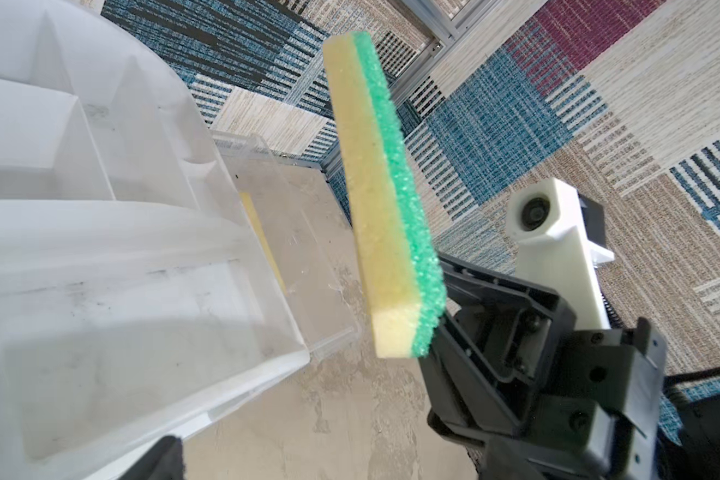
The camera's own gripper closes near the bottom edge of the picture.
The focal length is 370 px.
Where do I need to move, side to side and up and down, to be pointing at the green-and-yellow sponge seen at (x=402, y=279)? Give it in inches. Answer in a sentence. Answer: Adjust 0.8 inches right and 1.2 inches up.
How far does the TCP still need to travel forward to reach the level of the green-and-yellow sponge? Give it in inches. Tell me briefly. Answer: Roughly 1.2 inches.
